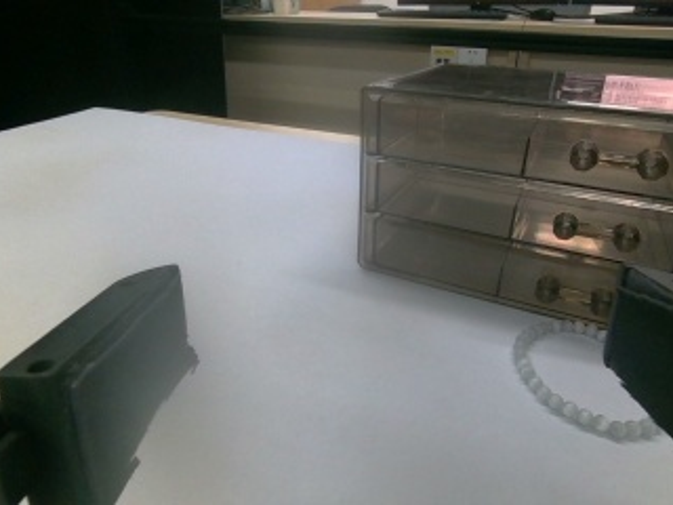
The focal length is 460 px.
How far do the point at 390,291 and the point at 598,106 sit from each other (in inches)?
5.18

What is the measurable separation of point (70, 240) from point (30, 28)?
1.006 m

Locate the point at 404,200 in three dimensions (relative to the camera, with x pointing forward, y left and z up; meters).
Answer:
(0.240, -0.036, 0.027)

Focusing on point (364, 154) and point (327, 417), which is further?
point (364, 154)

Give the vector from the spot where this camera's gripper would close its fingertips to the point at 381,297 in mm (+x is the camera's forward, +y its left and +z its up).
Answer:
(133, -11, -18)

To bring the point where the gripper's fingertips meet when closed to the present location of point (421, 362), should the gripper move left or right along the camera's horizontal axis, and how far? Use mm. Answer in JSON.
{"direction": "right", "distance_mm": 25}

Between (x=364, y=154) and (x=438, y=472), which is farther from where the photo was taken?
(x=364, y=154)

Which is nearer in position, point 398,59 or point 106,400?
point 106,400

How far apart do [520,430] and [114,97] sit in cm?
137.6

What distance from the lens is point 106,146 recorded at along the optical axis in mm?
494

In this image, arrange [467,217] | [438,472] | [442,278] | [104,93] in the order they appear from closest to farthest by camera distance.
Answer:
[438,472], [467,217], [442,278], [104,93]

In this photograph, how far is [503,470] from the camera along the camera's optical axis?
0.155 m

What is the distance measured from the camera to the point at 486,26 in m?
1.217

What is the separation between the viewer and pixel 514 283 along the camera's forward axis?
0.230m

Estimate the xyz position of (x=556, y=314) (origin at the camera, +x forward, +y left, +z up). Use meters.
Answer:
(0.225, -0.111, -0.031)

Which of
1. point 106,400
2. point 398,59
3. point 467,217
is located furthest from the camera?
point 398,59

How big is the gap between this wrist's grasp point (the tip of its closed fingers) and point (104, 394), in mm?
68

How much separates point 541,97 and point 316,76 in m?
1.543

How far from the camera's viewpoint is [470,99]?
0.666ft

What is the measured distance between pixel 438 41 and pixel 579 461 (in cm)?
134.7

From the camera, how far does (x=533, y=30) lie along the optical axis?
45.73 inches

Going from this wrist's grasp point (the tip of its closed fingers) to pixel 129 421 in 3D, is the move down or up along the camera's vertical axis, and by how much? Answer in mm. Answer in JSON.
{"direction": "down", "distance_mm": 19}

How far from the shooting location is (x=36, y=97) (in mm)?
1067

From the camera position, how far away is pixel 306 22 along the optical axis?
1.365 meters

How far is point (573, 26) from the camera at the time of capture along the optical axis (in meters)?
1.124

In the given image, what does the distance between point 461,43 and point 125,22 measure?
0.943 metres

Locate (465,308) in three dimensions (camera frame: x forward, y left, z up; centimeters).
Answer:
(23.4, -6.7, -2.9)
